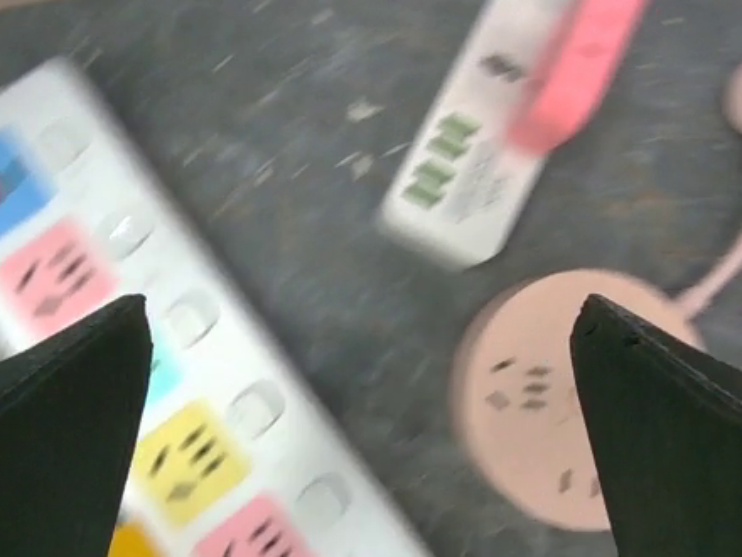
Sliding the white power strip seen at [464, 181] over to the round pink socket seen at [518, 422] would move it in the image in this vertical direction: down.
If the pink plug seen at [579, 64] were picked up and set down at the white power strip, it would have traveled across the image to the left.
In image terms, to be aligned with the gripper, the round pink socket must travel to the left.
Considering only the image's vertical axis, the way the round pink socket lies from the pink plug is down.
